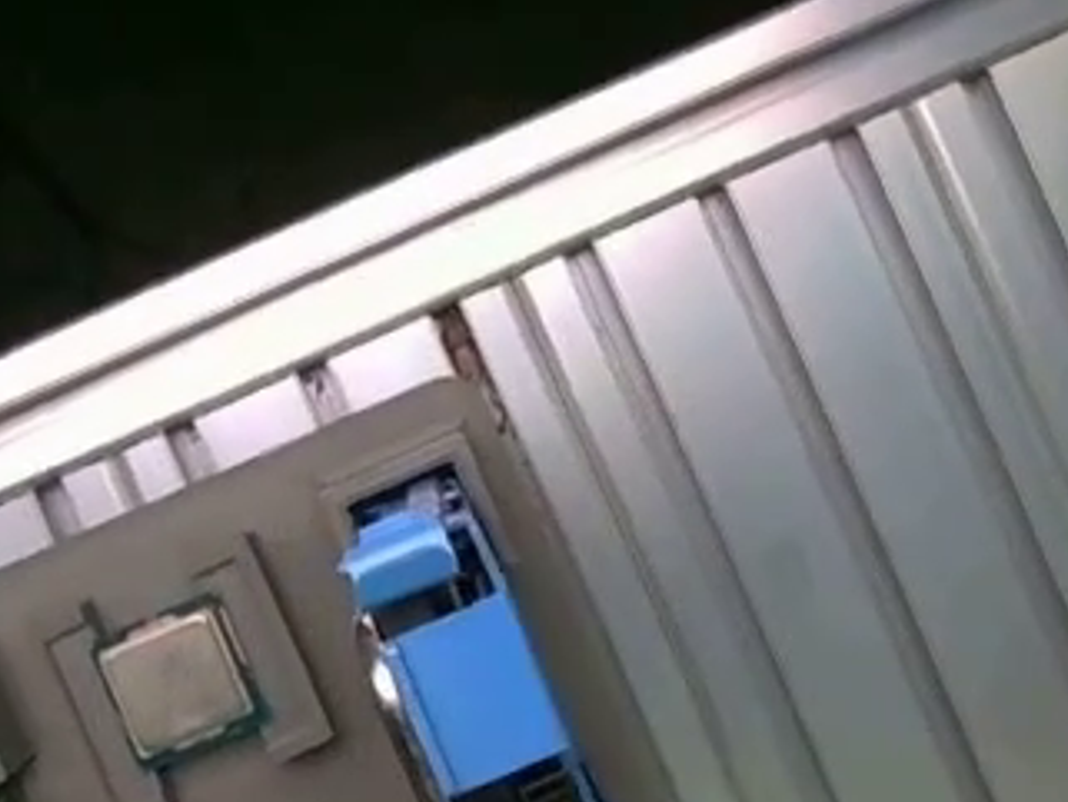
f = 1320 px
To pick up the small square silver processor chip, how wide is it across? 34 millimeters
